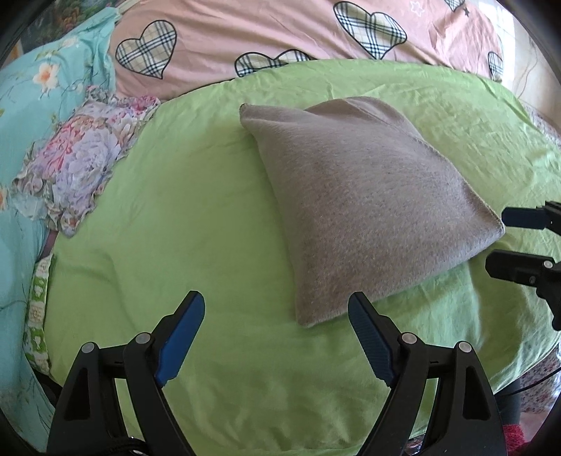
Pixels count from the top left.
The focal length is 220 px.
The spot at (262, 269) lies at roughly 20 centimetres from the camera.
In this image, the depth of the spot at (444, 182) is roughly 18 centimetres.
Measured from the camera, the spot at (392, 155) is 18 centimetres away.
